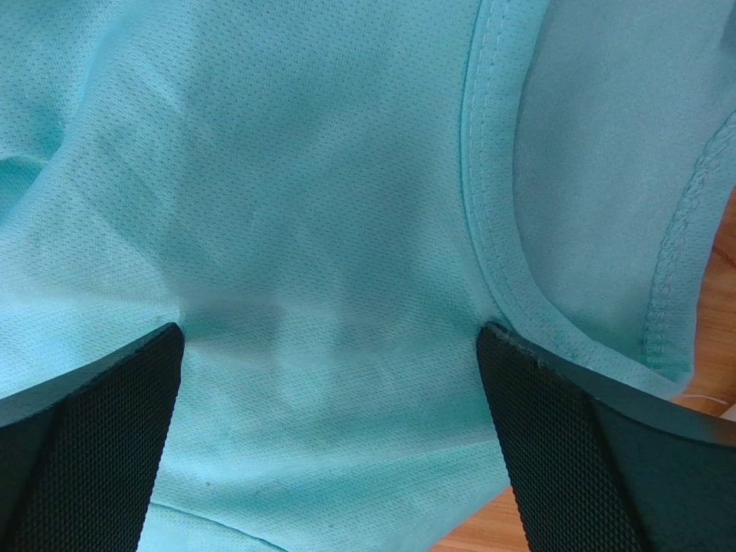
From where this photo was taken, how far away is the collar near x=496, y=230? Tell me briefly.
Around 0.135 m.
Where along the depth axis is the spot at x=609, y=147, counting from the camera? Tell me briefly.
Depth: 0.131 m.
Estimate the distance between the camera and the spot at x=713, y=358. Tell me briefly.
0.156 m.
